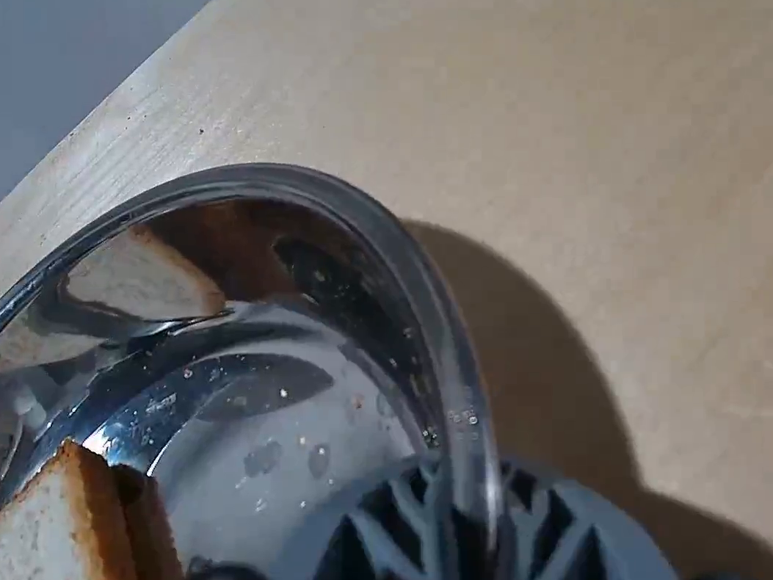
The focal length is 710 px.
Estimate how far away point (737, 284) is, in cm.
12.9
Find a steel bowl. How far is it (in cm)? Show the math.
Location: (249, 338)
Endpoints: (170, 182), (170, 526)
Span in pixels = 526 − 182 = 344 px
Actual span ≈ 7.5 cm
Depth = focal length × actual span / span in pixels = 710 × 7.5 / 344 = 15.5 cm
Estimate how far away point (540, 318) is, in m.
0.147
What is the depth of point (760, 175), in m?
0.139
